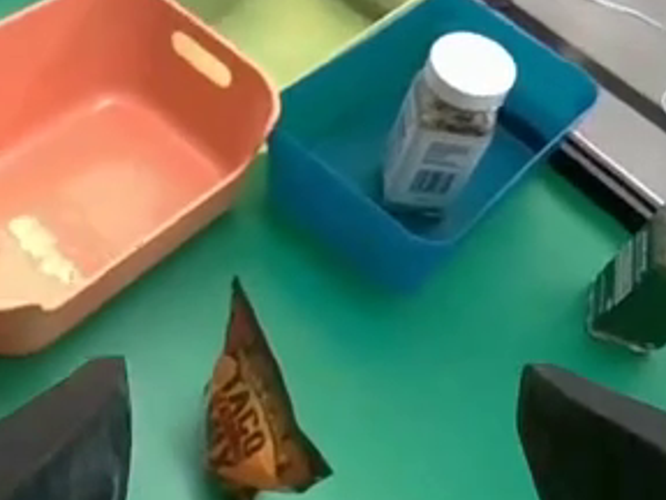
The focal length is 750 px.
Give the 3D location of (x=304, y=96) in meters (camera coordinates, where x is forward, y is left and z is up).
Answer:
(0.439, 0.018, 0.090)

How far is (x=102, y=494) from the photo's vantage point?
0.09 m

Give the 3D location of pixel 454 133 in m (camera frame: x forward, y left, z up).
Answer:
(0.403, -0.063, 0.061)

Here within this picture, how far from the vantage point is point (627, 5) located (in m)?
2.16

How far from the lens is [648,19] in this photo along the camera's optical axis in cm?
214.3

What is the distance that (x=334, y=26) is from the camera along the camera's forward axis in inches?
22.01

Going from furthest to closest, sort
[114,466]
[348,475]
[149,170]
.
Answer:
[149,170] > [348,475] > [114,466]

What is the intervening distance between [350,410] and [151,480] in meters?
0.11

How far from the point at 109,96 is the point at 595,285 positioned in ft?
1.04

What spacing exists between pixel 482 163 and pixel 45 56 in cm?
28.2

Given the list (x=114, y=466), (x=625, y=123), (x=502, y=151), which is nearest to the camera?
(x=114, y=466)

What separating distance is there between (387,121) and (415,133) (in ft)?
0.33

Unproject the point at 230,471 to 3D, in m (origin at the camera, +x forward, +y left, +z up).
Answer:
(0.314, 0.044, -0.094)

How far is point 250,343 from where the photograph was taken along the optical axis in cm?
27.6

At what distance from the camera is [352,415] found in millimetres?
389

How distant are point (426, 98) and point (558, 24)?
1817 mm

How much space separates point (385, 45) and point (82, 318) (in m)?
0.26

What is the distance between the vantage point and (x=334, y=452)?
0.38 meters

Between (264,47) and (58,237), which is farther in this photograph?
(264,47)

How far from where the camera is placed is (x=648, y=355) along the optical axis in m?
0.45

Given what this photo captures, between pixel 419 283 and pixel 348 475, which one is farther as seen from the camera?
pixel 419 283

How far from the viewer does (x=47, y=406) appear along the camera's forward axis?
8.5 cm
